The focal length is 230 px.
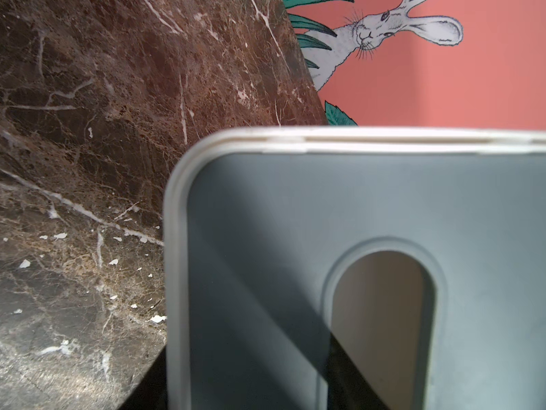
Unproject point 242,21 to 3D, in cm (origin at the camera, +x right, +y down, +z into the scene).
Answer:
(-5.1, -28.7, 37.3)

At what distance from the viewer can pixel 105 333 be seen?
225 mm

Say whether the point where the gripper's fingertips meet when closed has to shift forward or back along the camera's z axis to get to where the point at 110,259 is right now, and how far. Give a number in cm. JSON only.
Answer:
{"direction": "forward", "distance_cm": 13.1}

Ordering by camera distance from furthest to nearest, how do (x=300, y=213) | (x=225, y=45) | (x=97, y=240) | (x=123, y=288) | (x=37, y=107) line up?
(x=225, y=45) > (x=123, y=288) > (x=97, y=240) > (x=37, y=107) > (x=300, y=213)

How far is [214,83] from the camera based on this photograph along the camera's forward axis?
1.081ft

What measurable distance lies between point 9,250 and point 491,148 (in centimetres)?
29.9

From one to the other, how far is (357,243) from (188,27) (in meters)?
0.348

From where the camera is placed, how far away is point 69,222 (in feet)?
0.650

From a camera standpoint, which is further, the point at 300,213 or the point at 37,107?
the point at 37,107

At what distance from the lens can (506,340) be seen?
0.089 meters

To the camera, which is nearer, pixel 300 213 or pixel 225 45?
pixel 300 213

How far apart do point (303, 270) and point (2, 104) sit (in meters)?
0.259

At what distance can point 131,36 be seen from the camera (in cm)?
23.5

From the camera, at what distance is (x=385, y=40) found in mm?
507

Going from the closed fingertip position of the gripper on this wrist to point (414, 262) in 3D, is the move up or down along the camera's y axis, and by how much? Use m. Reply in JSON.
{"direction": "up", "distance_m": 0.030}

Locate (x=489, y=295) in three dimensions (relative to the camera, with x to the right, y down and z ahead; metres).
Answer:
(0.071, 0.028, 0.084)

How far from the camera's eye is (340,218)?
71 millimetres

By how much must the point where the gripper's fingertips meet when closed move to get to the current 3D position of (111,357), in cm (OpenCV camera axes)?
(-16.2, 10.2, 13.4)

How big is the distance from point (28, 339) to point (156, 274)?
0.116m

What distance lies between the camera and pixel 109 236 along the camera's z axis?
22.6 centimetres

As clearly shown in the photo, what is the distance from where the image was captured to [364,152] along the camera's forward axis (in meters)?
0.070

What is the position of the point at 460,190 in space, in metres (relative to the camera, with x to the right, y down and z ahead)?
(0.057, -0.004, 0.076)

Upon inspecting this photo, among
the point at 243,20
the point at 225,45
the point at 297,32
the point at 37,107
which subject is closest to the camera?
the point at 37,107

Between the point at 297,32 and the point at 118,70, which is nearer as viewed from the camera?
the point at 118,70

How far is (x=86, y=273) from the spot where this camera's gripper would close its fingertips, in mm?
209

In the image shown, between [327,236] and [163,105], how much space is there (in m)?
0.277

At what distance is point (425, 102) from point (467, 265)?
2.075ft
